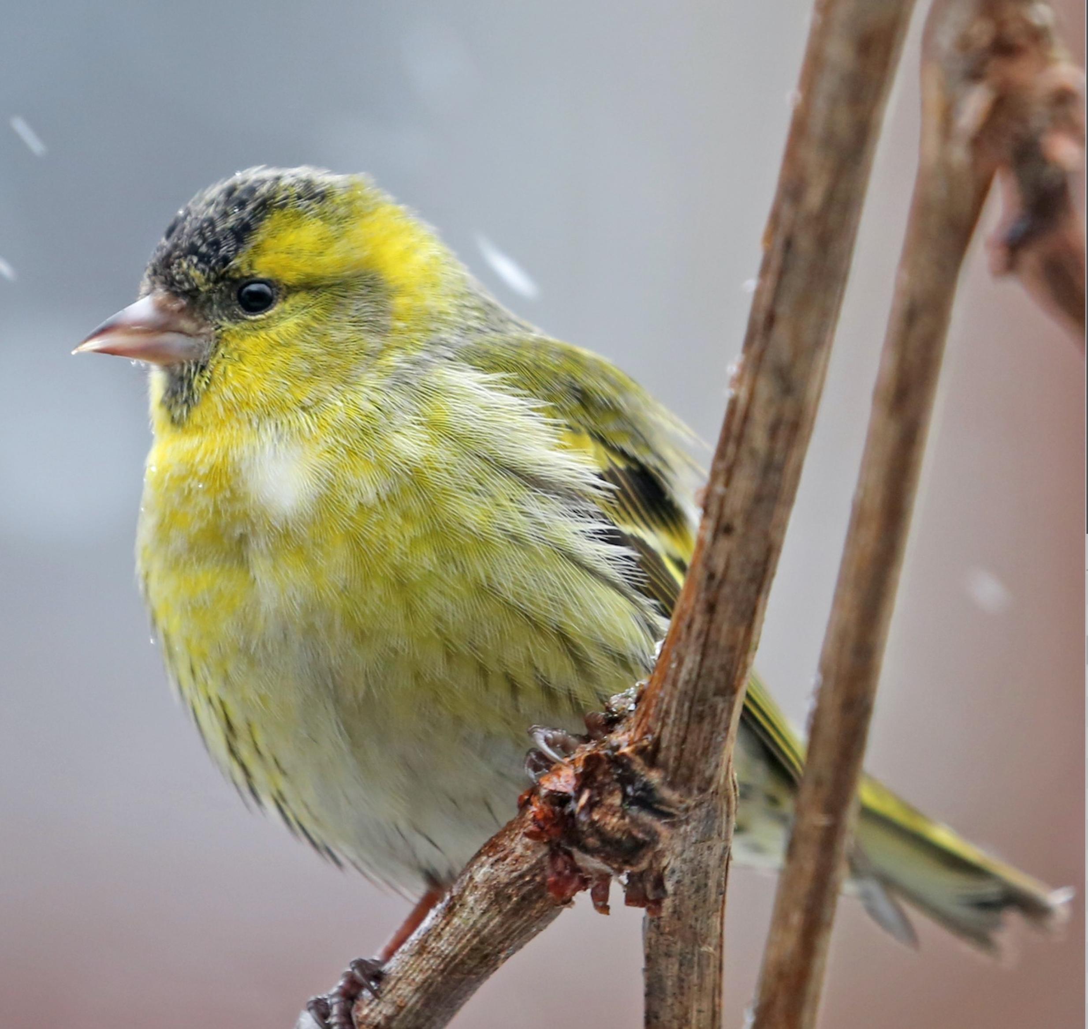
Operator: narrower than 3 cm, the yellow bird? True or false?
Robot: false
